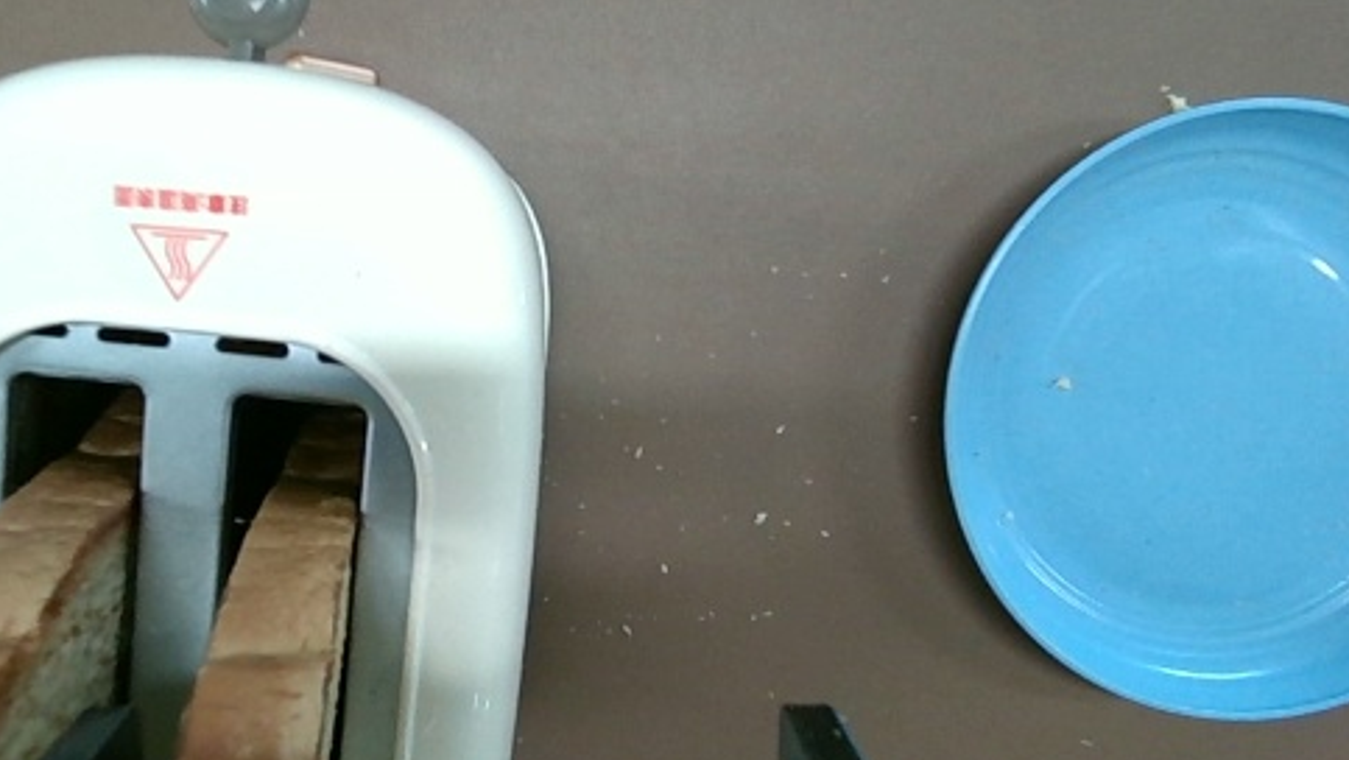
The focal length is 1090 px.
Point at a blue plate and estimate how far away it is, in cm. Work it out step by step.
Location: (1182, 384)
Endpoints: (1180, 113), (1180, 711)
Span in the image = 711 - 113 = 598 px
Physical span ≈ 19.3 cm
Depth = focal length · physical span / span in the image = 1090 · 19.3 / 598 = 35.2 cm
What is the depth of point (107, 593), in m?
0.190
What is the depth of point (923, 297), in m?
0.359
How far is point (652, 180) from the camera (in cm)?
35.5
